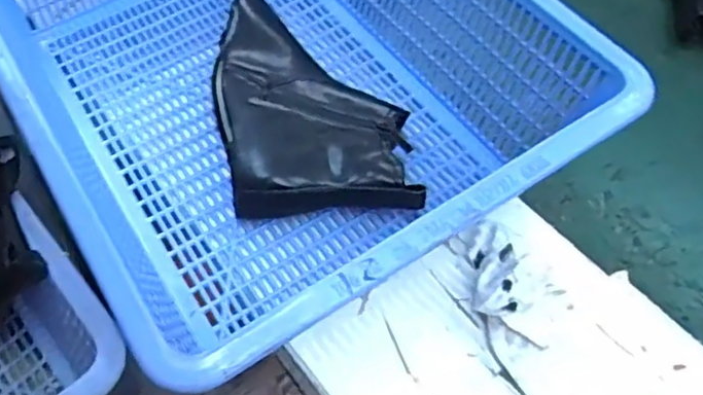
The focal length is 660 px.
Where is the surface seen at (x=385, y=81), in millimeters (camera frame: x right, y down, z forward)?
(30, -111, 629)

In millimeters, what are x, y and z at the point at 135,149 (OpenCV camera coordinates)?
(-196, -43, 570)

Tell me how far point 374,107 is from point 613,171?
0.242 meters

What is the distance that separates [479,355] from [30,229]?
13.40 inches

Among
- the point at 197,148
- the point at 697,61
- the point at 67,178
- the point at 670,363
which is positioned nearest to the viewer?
the point at 67,178

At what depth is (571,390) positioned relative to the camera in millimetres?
506

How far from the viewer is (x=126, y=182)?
550 millimetres

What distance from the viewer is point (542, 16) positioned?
49.5cm

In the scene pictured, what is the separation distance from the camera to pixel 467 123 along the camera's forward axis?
1.979 feet

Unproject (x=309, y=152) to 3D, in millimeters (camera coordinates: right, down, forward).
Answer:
(-36, -38, 542)

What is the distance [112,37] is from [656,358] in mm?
544

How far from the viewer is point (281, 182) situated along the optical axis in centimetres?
53.1

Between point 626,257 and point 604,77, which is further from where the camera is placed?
point 626,257

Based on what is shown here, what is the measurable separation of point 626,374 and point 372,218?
0.208m

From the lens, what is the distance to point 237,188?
0.553 metres

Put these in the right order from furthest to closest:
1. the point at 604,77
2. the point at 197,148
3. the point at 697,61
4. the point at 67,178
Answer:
1. the point at 697,61
2. the point at 197,148
3. the point at 604,77
4. the point at 67,178

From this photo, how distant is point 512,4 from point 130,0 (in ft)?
1.289

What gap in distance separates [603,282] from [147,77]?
1.419ft

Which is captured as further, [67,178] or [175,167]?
[175,167]

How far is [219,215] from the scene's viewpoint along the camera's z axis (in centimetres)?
54.7

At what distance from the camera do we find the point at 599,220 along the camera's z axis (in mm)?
640

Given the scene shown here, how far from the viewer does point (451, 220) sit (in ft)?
1.304

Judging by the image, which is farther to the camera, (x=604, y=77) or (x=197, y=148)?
(x=197, y=148)
